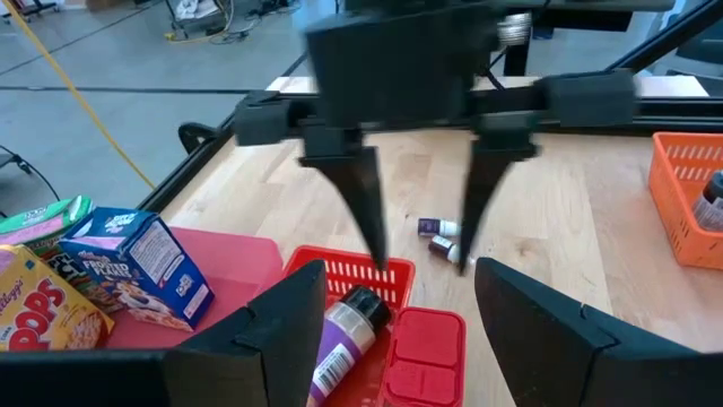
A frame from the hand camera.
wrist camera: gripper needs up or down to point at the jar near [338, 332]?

Down.

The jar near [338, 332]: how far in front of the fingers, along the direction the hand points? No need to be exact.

138 millimeters.

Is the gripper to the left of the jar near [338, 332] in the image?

No.

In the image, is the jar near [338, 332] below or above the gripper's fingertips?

Below.

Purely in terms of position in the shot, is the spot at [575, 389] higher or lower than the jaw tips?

Lower.

